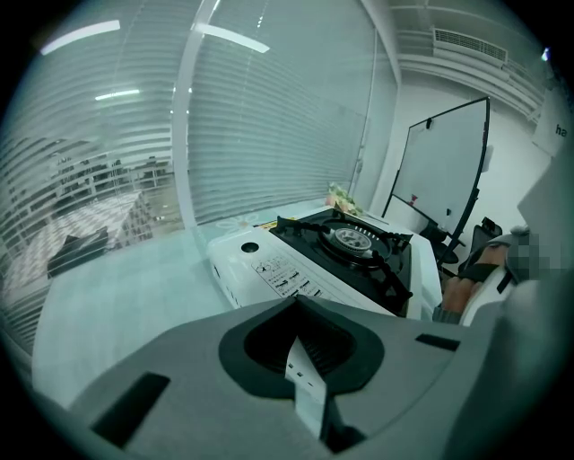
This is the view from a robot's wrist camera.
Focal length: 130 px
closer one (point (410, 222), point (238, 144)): Point (238, 144).
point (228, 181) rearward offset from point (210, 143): 0.089 metres.
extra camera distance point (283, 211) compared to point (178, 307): 0.361 metres.
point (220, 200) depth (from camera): 0.393 metres.
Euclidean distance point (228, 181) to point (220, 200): 0.067 metres.
